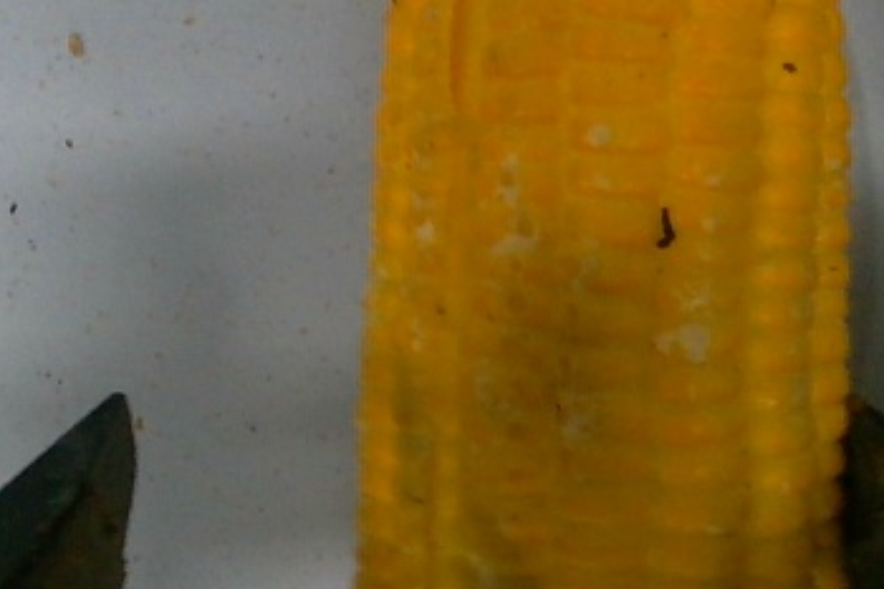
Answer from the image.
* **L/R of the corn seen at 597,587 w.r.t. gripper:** right
